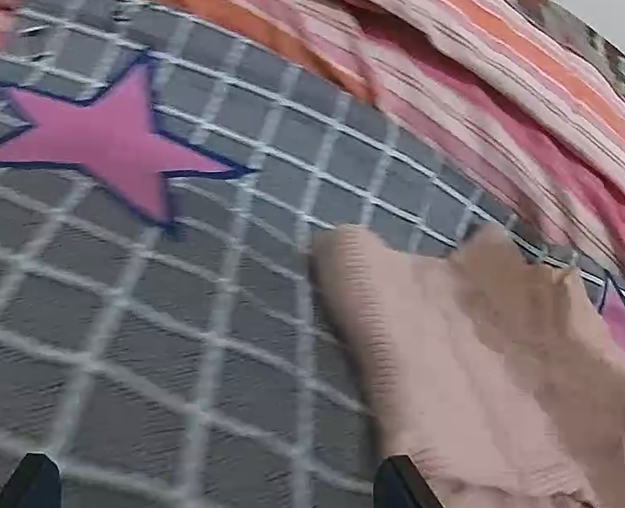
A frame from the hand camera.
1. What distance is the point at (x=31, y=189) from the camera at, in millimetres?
215 mm
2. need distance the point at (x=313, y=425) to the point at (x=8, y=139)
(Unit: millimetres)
217 mm
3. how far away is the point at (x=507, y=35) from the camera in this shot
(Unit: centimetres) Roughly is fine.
41 cm
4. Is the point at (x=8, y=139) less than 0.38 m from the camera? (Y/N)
Y
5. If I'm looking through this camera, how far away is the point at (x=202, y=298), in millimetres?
215 mm
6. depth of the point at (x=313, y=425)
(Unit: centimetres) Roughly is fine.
19 cm
